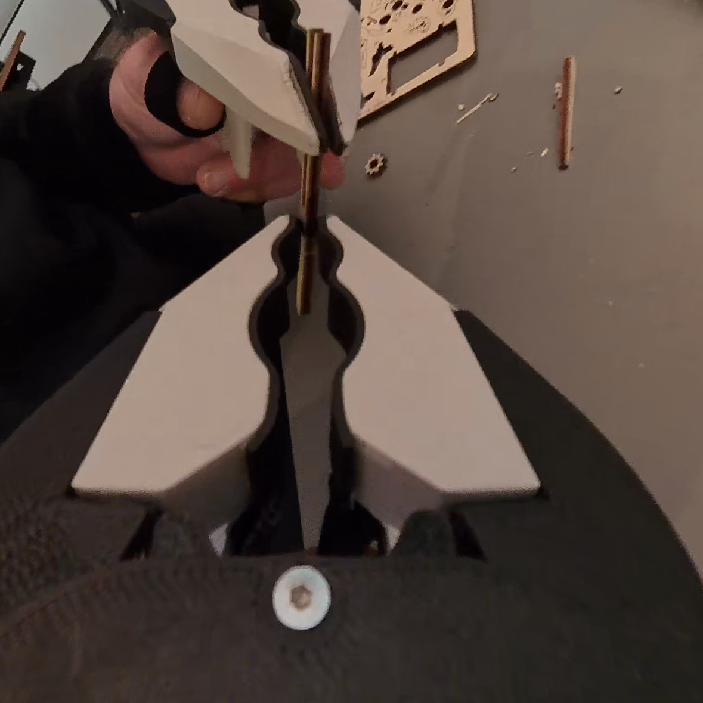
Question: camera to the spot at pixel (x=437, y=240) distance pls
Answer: 23.1 centimeters

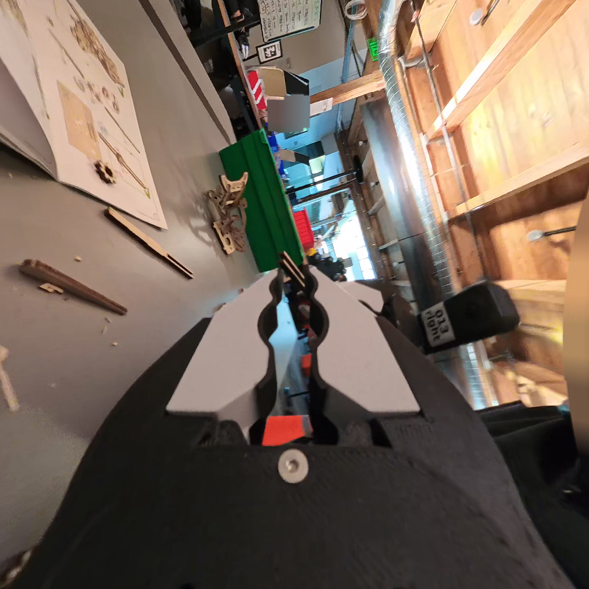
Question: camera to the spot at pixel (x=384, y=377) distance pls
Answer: 7.1 centimeters

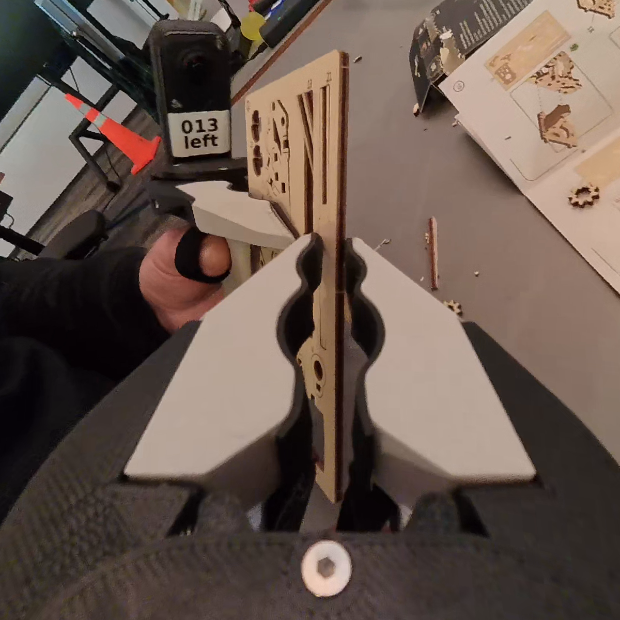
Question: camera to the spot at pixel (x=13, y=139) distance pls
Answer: 433.2 centimeters

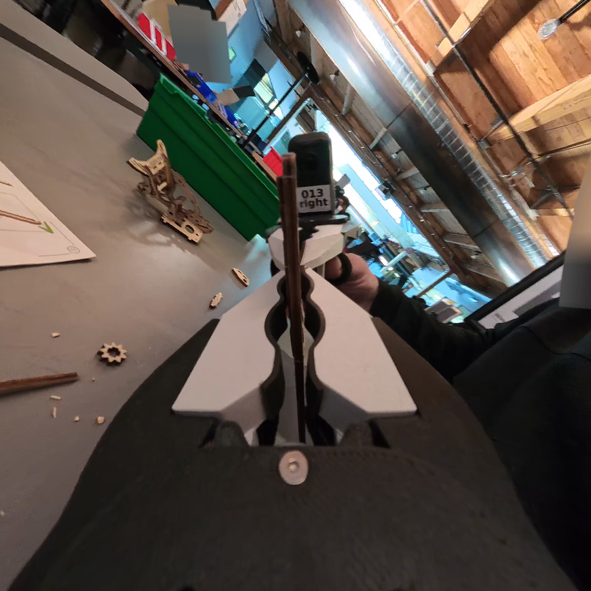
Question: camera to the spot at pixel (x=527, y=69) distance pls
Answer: 268.4 centimeters

